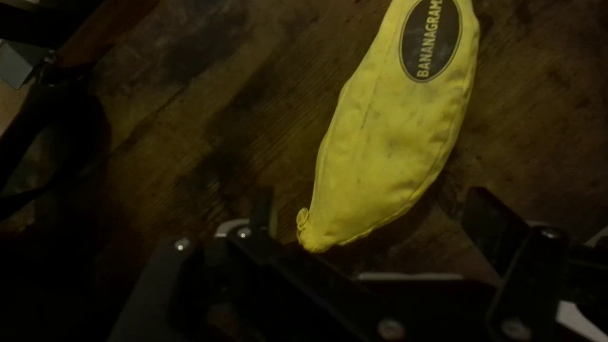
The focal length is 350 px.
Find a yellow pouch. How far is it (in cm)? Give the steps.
Pixel: (389, 142)
Edge pixels: (337, 105), (452, 149)
Apparent size = √((452 − 337)² + (149 − 105)²) = 123 px
True size ≈ 7.6 cm
Depth = focal length × true size / apparent size = 350 × 7.6 / 123 = 21.6 cm
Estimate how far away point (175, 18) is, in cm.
23.7
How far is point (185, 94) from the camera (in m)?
0.247
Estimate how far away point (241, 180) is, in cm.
26.2
